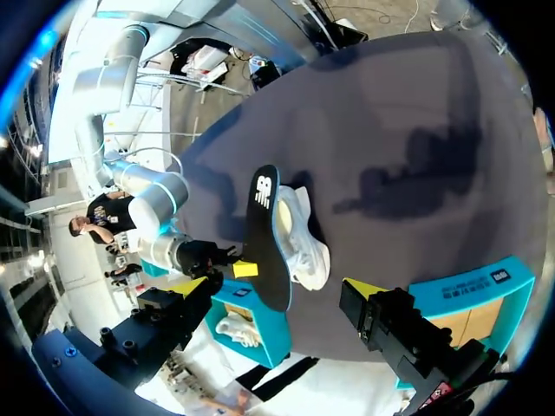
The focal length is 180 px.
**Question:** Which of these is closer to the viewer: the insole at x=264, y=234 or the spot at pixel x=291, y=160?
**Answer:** The closer one is the insole at x=264, y=234.

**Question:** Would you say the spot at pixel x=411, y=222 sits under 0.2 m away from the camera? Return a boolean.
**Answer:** false

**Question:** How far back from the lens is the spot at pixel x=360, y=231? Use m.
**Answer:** Maybe 0.410 m.

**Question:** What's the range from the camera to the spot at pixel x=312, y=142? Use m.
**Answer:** The depth is 0.442 m.

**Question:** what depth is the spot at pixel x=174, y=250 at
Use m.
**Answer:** Estimated at 0.354 m.

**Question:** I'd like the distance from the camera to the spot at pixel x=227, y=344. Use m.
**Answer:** I'd say 0.640 m.

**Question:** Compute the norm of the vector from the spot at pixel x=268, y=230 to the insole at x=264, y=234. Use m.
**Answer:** Straight line: 0.010 m.

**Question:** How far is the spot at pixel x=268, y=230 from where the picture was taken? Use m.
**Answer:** The spot at pixel x=268, y=230 sits about 0.285 m away.

